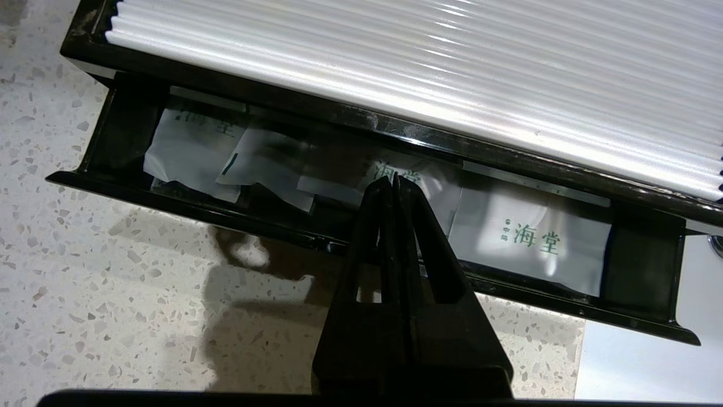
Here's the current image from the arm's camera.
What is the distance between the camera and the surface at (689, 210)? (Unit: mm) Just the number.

115

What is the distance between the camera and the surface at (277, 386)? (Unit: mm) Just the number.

159

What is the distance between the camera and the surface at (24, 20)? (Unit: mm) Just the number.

172

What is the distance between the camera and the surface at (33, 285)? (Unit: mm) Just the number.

157

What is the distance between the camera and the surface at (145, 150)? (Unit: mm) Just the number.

136

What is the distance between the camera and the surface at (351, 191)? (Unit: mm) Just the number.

138

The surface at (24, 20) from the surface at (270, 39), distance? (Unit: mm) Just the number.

150

